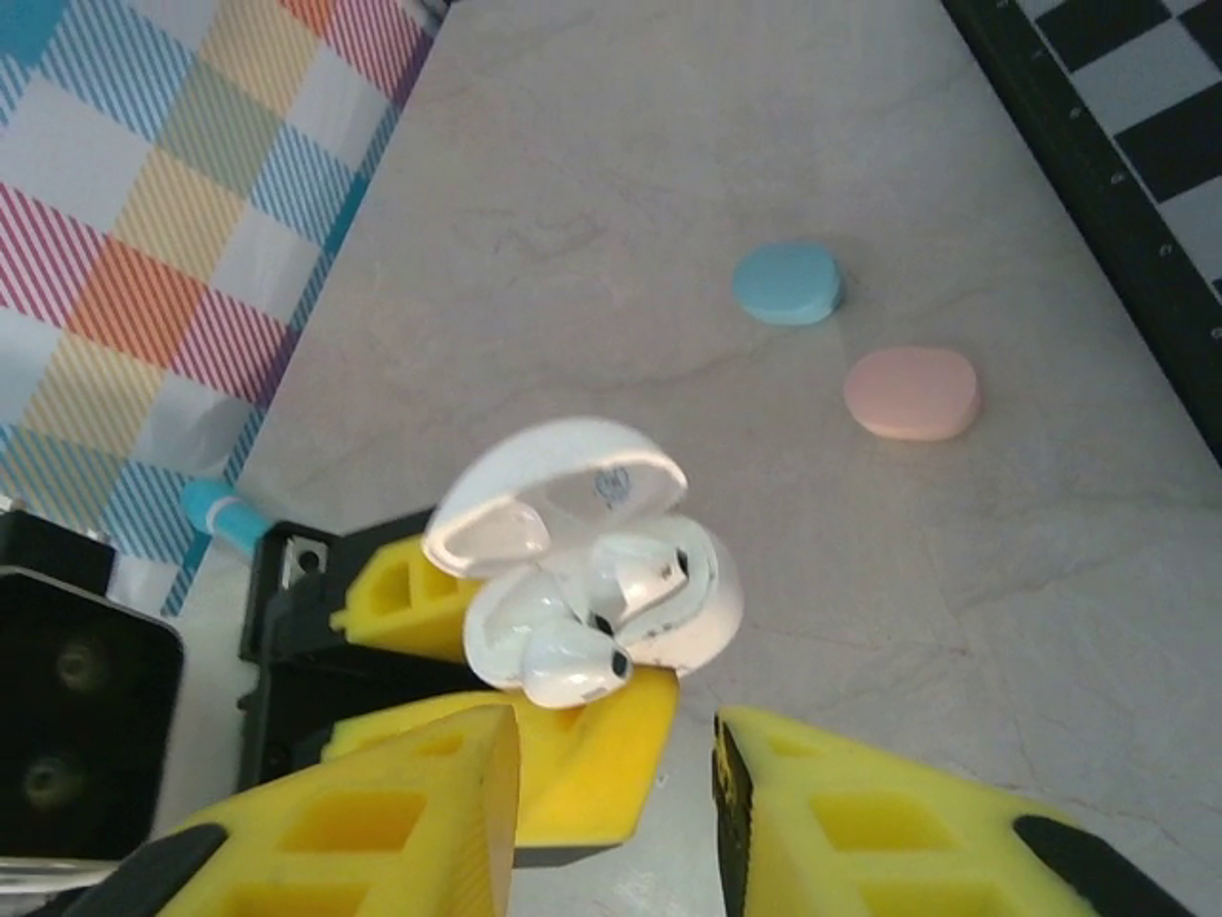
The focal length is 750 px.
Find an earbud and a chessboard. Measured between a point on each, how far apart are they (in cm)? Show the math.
Earbud: at (575, 663), depth ≈ 11.2 cm
Chessboard: at (1110, 85), depth ≈ 31.8 cm
Difference in the image plane ≈ 29.2 cm
Depth difference = 31.8 − 11.2 = 20.6 cm
Total distance = √(difference in the image plane² + depth difference²) = √(29.2² + 20.6²) = 35.7 cm
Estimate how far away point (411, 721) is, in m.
0.133
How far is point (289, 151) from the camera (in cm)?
72.3
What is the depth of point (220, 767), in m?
0.155
